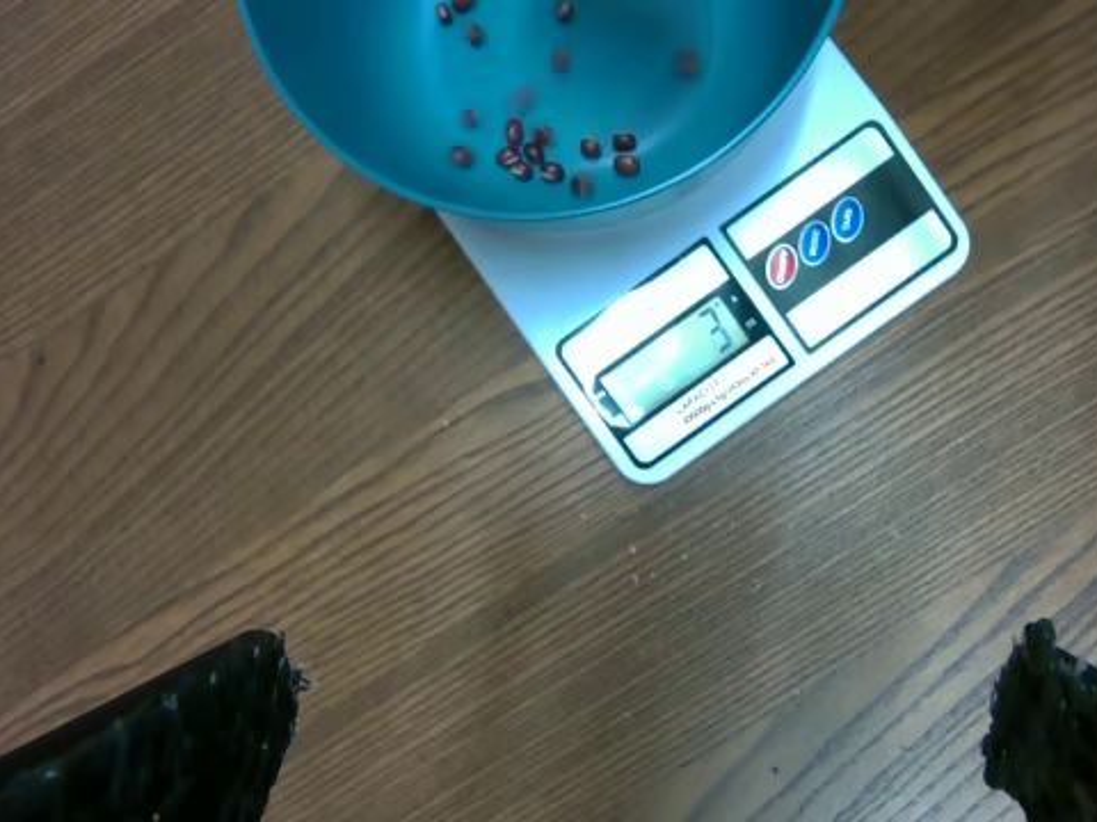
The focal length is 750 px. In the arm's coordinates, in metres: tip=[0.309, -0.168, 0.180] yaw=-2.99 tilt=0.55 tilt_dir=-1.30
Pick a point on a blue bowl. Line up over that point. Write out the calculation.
Blue bowl: at (382, 71)
Where the gripper would land: (688, 544)
Error right in the picture ≈ -0.101 m
Error up in the picture ≈ 0.158 m
Picture right, in the arm's axes = (cos(yaw), sin(yaw)) = (cos(-2.99), sin(-2.99)) = (-0.989, -0.151)
Picture up, in the arm's axes = (-sin(yaw), cos(yaw)) = (0.151, -0.989)
Move = error right × picture right + error up × picture up = -0.101 × (-0.989, -0.151) + 0.158 × (0.151, -0.989) = (0.124, -0.141) m
New position = tip + move = (0.309, -0.168) + (0.124, -0.141) = (0.433, -0.309) m
Length of the move = √(0.124² + (-0.141)²) = 0.188 m
Lined up before the move (within 0.02 m)? 0.188 ≥ 0.02, so no
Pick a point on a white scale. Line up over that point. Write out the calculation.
White scale: at (691, 297)
Where the gripper would land: (688, 544)
Error right in the picture ≈ 0.000 m
Error up in the picture ≈ 0.089 m
Picture right, in the arm's axes = (cos(yaw), sin(yaw)) = (cos(-2.99), sin(-2.99)) = (-0.989, -0.151)
Picture up, in the arm's axes = (-sin(yaw), cos(yaw)) = (0.151, -0.989)
Move = error right × picture right + error up × picture up = 0.000 × (-0.989, -0.151) + 0.089 × (0.151, -0.989) = (0.013, -0.088) m
New position = tip + move = (0.309, -0.168) + (0.013, -0.088) = (0.322, -0.256) m
Length of the move = √(0.013² + (-0.088)²) = 0.089 m
Lined up before the move (within 0.02 m)? 0.089 ≥ 0.02, so no
